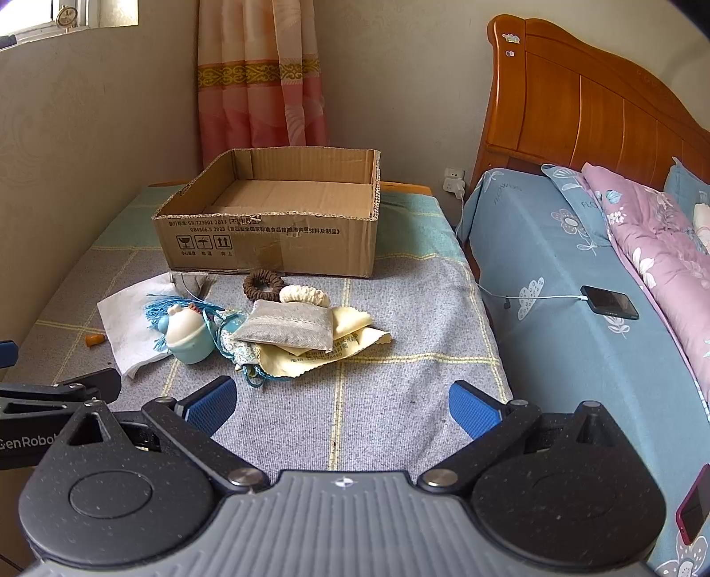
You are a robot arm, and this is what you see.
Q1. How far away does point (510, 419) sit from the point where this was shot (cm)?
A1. 7.8 centimeters

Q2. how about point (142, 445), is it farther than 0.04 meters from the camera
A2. yes

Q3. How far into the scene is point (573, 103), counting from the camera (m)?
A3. 0.836 meters

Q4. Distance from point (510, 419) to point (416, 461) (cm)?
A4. 17.0 centimeters

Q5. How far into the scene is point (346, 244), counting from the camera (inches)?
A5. 13.3 inches

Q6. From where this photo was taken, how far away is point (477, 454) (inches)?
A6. 2.5 inches

